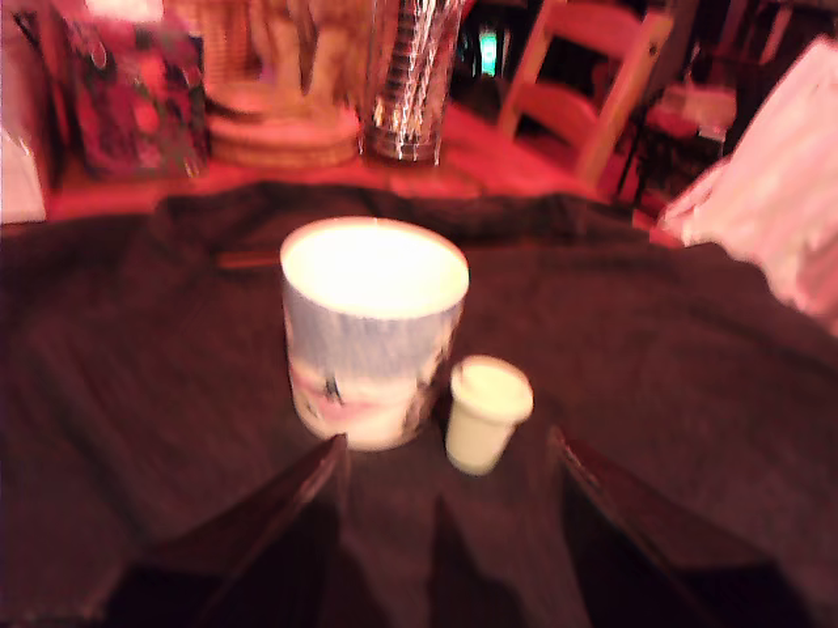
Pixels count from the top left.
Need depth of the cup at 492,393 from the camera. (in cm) 25.1 cm.
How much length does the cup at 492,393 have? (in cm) 5.1 cm.
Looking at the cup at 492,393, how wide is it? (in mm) 33 mm.
